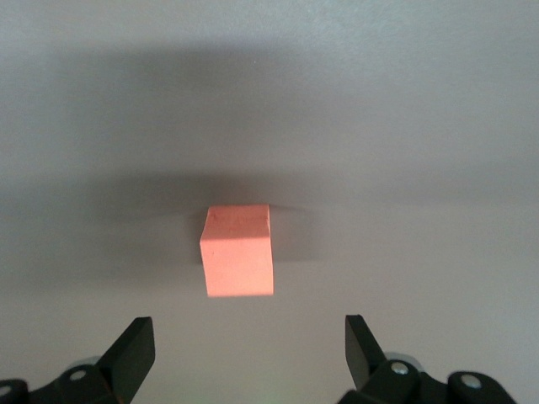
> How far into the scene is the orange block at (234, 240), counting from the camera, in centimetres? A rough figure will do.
28 cm
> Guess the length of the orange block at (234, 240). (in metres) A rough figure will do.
0.09 m
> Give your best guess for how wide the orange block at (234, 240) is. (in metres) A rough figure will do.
0.06 m
